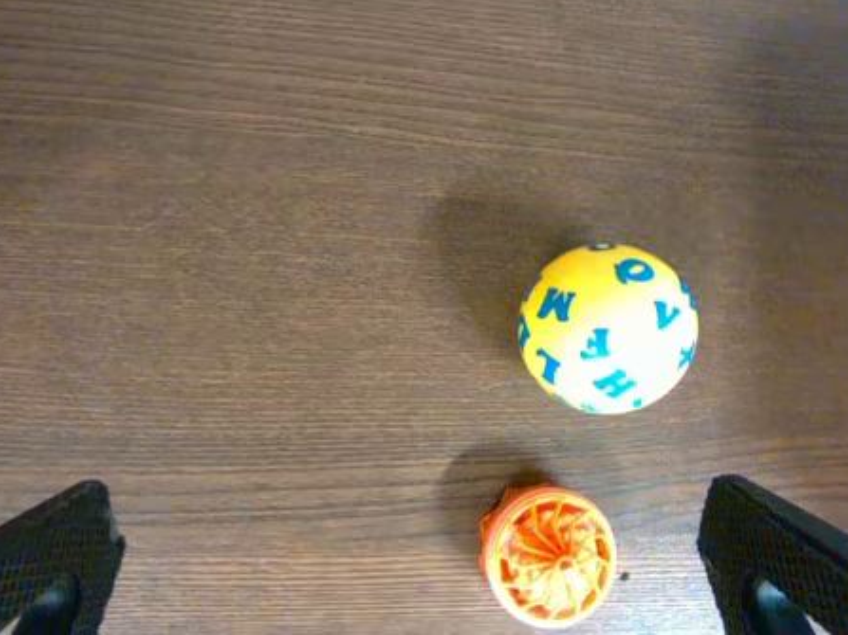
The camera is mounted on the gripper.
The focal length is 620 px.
- TCP correction for the toy at (547, 531): 5.1 cm to the right; 11.4 cm down.
- tool tip to the yellow ball: 13.6 cm.
- fingers to the toy at (547, 531) forward along the gripper's axis: 10.3 cm.
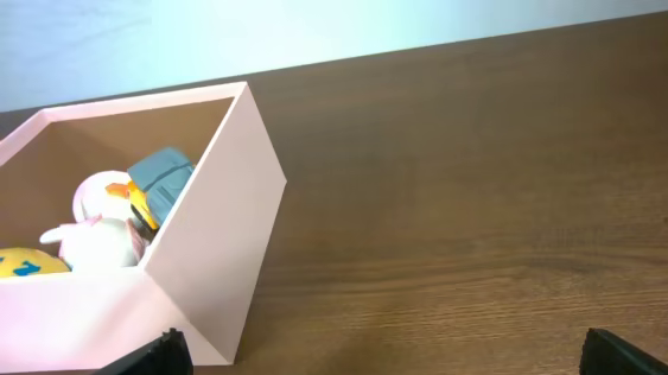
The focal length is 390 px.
- tool tip to the toy at (25, 261): 27.3 cm.
